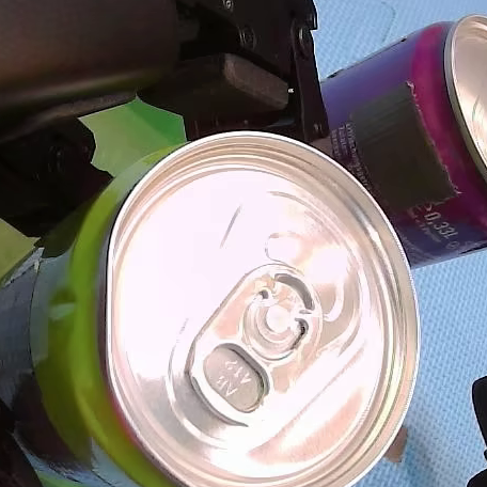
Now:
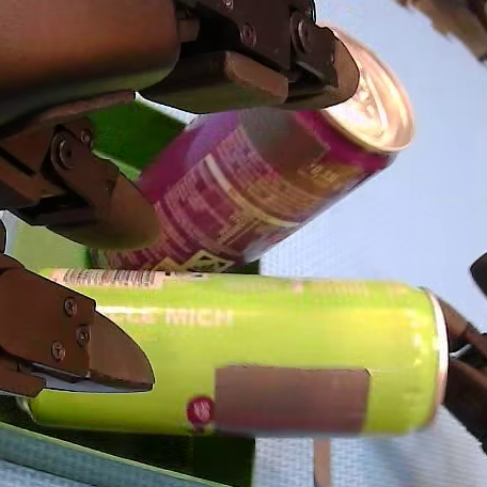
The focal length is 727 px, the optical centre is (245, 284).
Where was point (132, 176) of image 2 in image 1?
hidden
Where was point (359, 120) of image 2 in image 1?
out of view
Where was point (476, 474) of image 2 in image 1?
out of view
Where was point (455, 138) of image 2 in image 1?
out of view
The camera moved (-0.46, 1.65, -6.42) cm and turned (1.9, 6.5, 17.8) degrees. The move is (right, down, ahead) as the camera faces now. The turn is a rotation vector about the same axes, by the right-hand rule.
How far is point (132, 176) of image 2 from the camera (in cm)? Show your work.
Same point in image 1: hidden, so can't triangulate
Depth by eye ~ 33.8 cm
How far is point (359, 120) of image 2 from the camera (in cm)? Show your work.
Same point in image 1: out of view, so can't triangulate
Depth by eye ~ 21.8 cm
